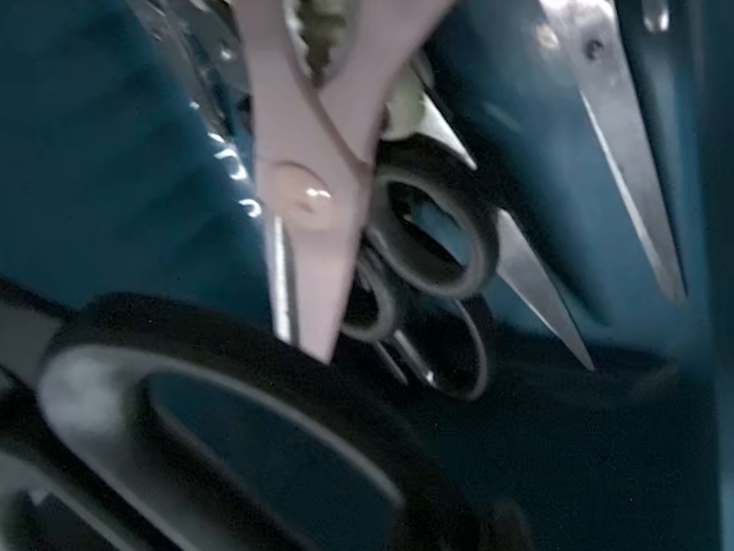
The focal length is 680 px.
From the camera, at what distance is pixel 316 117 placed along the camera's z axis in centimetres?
12.5

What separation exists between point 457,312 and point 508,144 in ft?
0.144

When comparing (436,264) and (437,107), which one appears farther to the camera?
(436,264)

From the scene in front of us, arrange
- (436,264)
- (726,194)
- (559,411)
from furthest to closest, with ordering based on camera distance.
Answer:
(559,411) → (436,264) → (726,194)

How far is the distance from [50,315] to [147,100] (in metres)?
0.095

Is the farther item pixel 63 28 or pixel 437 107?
pixel 63 28

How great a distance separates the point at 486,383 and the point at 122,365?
0.344ft

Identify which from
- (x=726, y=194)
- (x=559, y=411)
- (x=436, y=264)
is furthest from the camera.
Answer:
(x=559, y=411)

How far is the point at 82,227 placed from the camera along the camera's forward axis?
0.572ft

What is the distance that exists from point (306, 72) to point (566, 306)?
8.3 cm

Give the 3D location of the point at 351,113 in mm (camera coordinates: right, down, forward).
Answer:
(-2, -28, 123)

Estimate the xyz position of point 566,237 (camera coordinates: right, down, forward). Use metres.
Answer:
(0.047, -0.009, 0.155)

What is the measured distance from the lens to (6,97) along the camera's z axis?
0.506 feet

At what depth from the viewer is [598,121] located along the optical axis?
4.95 inches

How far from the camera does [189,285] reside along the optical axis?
20.2 cm

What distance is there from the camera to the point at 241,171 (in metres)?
0.195

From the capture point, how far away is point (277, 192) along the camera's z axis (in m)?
0.144

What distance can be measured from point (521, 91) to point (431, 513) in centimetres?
8.2

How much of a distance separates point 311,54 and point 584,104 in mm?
55

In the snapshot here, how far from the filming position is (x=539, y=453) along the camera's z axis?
177mm

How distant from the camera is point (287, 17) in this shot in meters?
0.113

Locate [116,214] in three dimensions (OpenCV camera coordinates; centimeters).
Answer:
(-6.3, -1.6, 18.0)

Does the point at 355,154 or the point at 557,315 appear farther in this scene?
the point at 557,315
